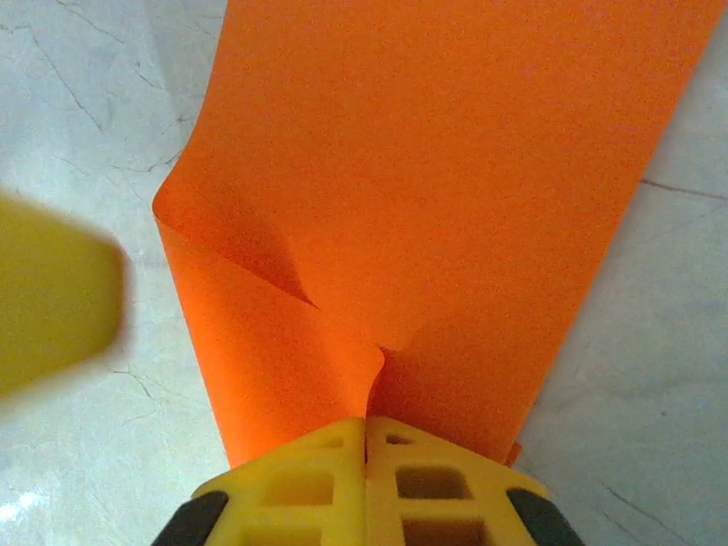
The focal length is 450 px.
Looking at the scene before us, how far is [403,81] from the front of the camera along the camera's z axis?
8.4 centimetres

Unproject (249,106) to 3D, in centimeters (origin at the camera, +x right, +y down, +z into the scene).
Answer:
(-2.5, -3.9, 10.4)

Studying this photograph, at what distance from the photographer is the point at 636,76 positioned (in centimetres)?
6.5

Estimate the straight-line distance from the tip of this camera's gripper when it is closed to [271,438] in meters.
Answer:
0.026

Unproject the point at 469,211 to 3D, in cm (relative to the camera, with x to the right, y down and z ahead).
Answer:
(2.0, -1.1, 7.9)

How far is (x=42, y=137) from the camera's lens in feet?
0.520

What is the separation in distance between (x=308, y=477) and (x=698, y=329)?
63 mm

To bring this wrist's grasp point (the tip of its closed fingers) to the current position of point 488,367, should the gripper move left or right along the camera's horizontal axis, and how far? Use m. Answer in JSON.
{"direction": "right", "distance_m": 0.022}

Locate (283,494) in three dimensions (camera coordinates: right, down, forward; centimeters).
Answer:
(-1.2, 3.5, 7.2)

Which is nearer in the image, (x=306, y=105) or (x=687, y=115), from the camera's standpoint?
(x=687, y=115)

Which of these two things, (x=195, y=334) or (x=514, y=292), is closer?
(x=514, y=292)

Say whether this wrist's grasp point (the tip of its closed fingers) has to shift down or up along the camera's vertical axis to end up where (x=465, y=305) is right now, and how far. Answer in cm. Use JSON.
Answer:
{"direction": "up", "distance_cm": 3.0}

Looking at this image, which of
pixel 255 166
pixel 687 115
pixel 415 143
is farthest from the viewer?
pixel 255 166

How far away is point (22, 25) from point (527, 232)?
7.48 inches

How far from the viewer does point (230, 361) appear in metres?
0.111

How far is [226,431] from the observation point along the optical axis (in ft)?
0.376

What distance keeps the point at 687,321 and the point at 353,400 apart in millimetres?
61

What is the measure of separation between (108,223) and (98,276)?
105 millimetres

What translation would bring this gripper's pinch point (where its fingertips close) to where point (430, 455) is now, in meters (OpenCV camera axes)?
(0.010, -0.006, -0.020)

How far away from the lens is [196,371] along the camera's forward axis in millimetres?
124

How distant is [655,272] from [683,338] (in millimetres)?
10

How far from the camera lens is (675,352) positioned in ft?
0.217

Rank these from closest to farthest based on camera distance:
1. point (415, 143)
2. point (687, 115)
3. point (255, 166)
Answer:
1. point (687, 115)
2. point (415, 143)
3. point (255, 166)

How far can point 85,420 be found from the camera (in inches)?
6.23

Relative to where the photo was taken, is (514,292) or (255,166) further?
(255,166)

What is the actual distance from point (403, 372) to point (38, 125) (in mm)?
161

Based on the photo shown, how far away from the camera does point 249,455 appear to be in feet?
0.362
